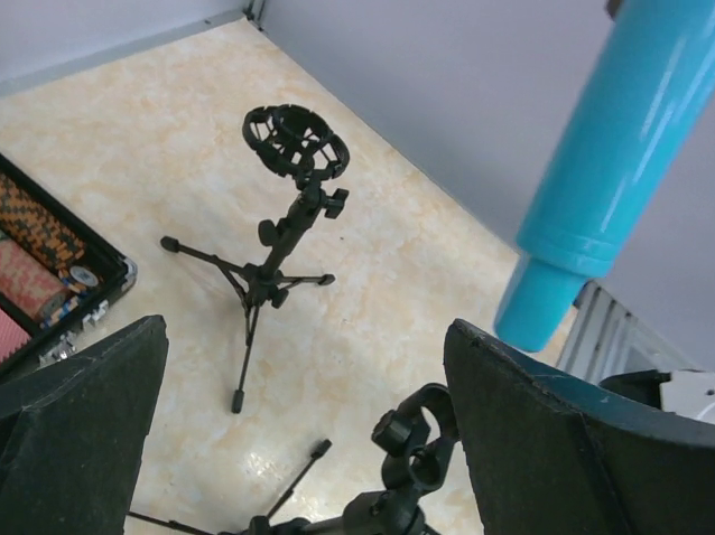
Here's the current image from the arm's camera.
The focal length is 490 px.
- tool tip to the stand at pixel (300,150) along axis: 262 millimetres
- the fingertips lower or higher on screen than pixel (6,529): higher
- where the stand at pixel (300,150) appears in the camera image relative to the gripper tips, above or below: above
